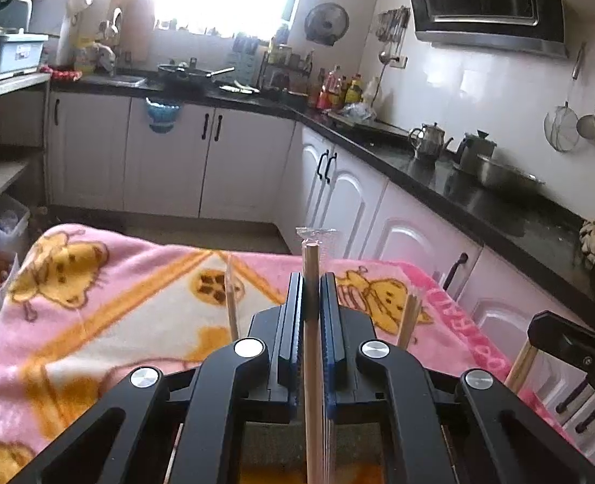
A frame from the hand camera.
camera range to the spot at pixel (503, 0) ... 83.0 cm
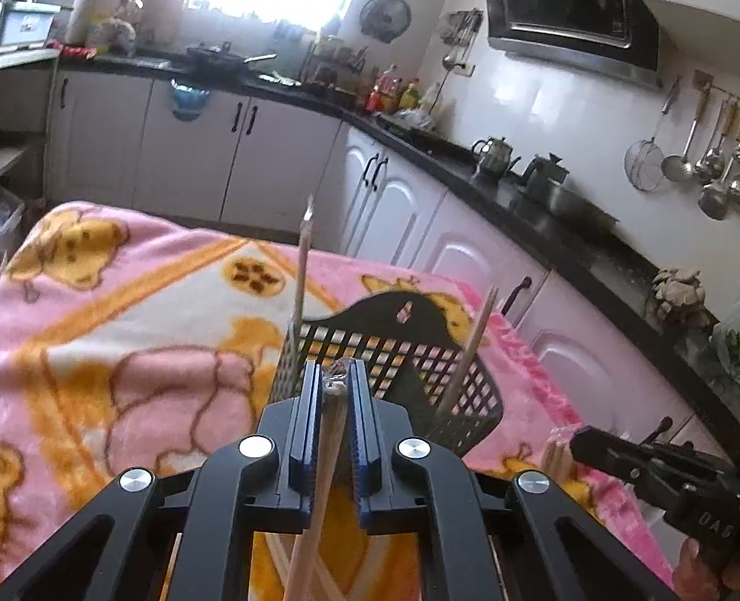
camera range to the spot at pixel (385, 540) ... 27.7 cm
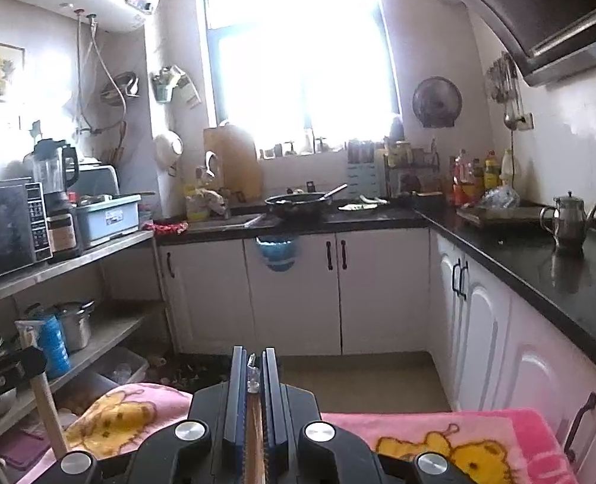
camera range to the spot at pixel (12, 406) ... 72.4 cm
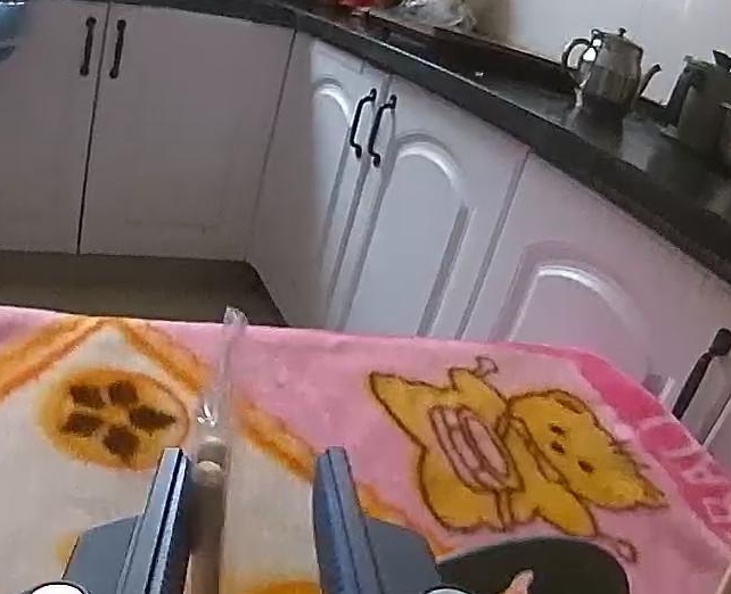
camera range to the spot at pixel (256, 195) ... 163.1 cm
